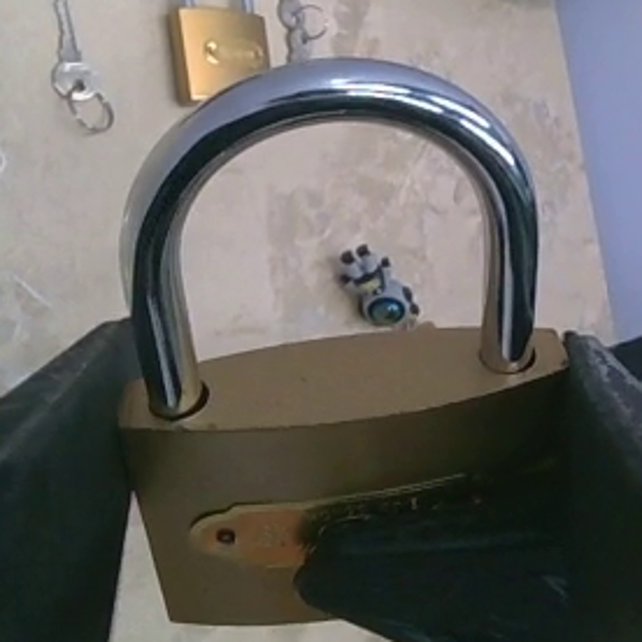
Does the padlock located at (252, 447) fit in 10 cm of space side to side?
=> Yes.
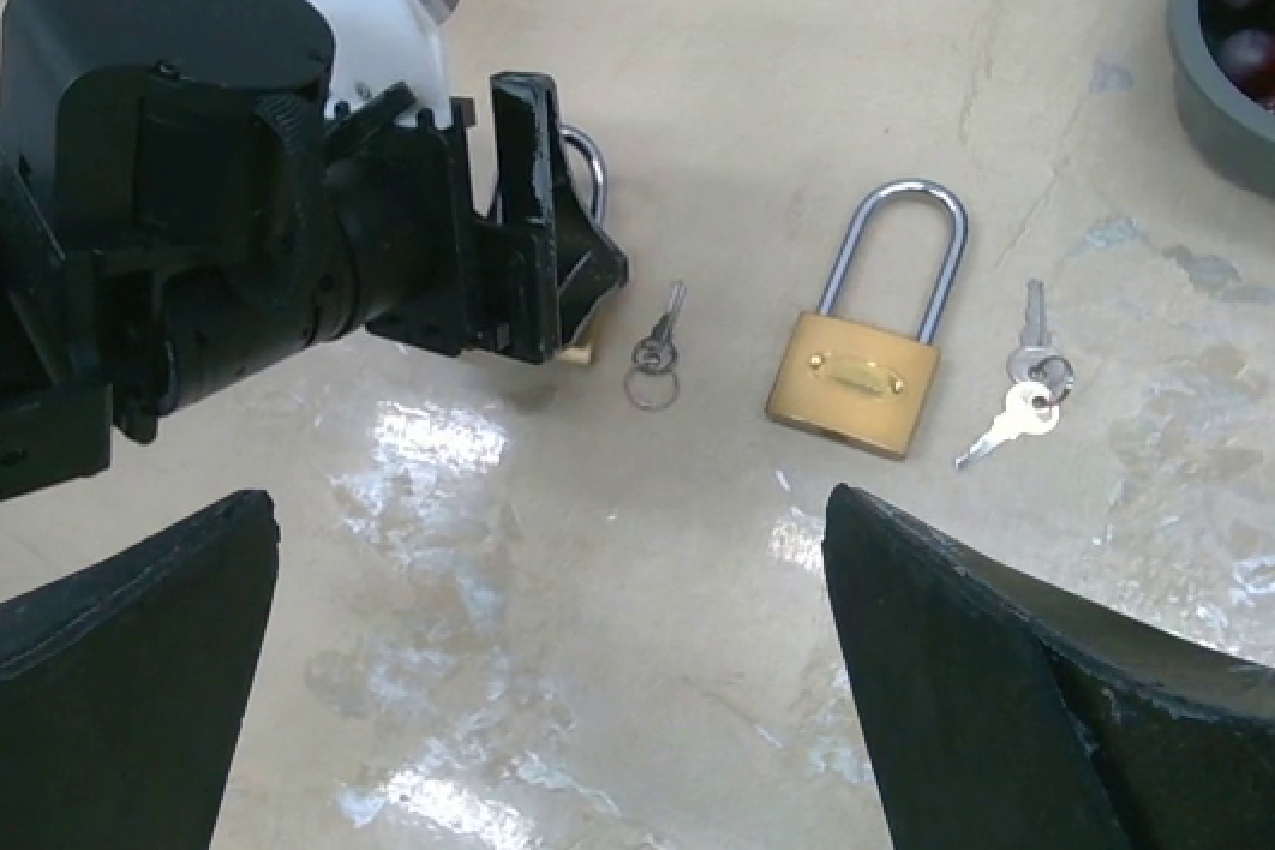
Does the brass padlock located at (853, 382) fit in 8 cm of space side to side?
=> Yes.
